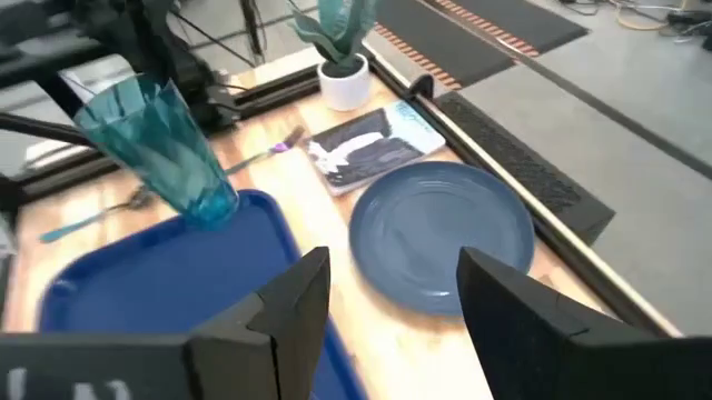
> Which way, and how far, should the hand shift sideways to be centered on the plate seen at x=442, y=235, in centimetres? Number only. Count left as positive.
-10.9
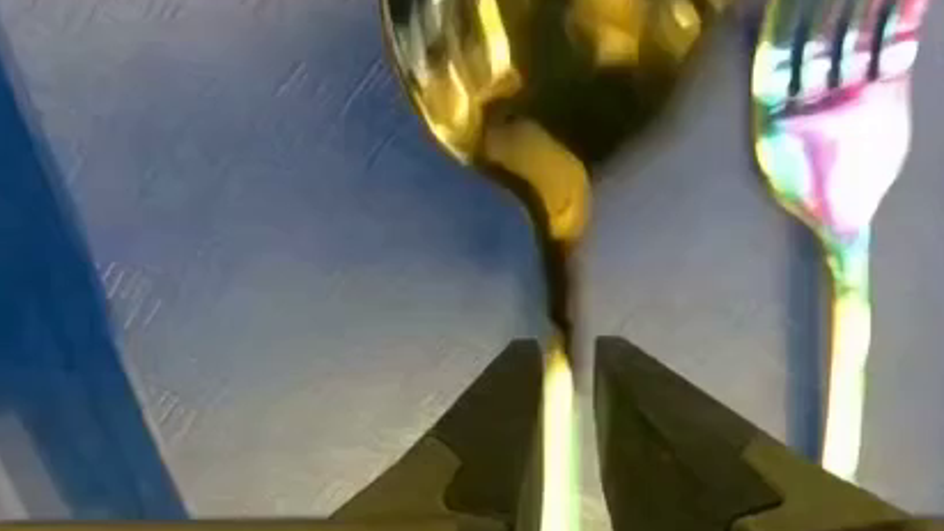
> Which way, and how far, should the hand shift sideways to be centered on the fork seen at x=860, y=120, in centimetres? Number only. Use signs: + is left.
-4.7
